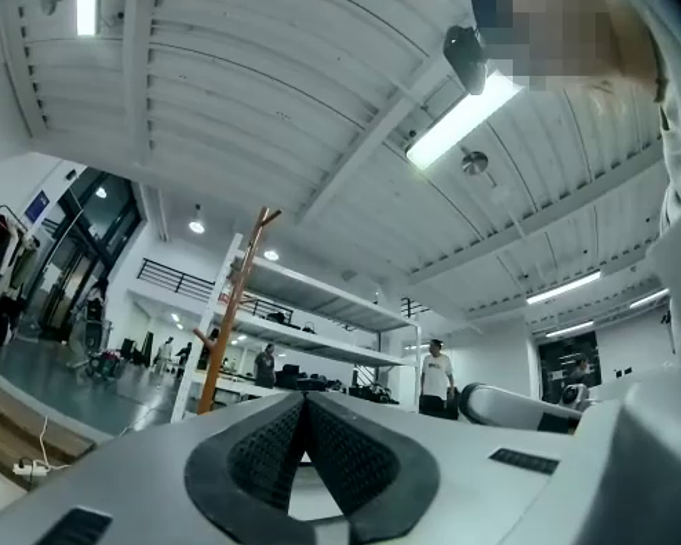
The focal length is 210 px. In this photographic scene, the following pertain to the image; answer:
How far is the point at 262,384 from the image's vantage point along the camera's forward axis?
1125mm

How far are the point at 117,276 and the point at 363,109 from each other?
6.757m

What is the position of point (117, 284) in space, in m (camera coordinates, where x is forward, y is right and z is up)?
(3.841, -6.153, -0.195)

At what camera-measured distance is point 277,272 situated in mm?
1434

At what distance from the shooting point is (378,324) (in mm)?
2246

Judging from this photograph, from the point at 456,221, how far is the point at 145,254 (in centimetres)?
798.3

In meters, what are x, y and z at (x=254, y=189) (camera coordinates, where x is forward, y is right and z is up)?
(2.069, -0.902, 0.919)

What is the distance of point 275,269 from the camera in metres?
1.416

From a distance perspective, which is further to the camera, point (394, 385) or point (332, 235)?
point (332, 235)

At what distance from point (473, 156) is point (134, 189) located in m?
6.541

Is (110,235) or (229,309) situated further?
(110,235)

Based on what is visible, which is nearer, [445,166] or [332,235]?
[445,166]

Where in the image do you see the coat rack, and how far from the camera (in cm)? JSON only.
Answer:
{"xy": [230, 318], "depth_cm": 55.8}

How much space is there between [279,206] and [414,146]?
151.7 cm

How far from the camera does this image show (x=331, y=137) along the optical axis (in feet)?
5.207

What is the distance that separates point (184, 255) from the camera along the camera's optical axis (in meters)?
5.695

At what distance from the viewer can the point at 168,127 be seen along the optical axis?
52.20 inches

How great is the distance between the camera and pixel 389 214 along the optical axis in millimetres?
2288
